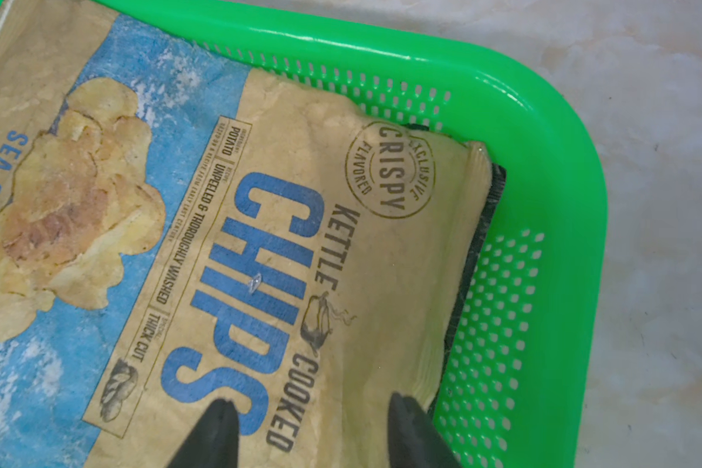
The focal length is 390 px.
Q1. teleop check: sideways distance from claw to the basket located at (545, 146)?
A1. Maybe 9.9 centimeters right.

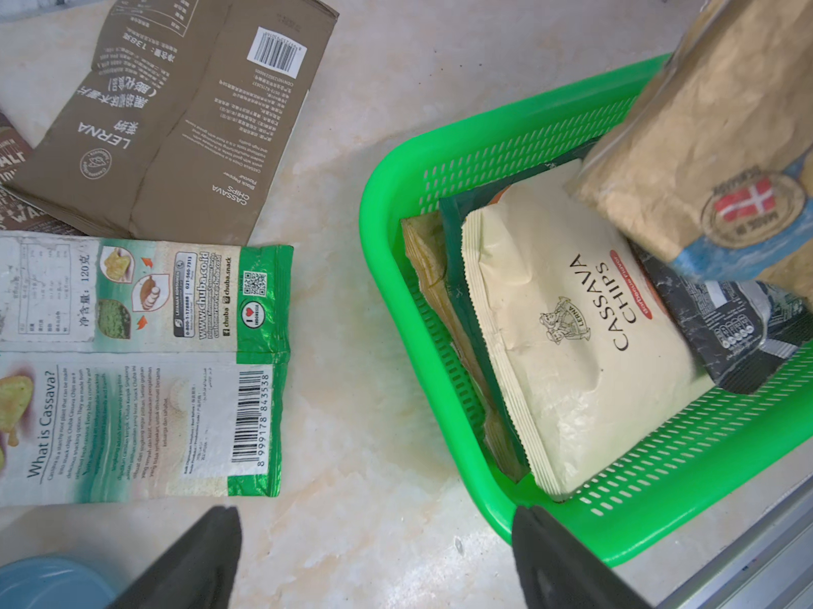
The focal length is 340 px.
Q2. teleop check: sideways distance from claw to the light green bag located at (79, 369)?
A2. Maybe 20.9 centimeters left.

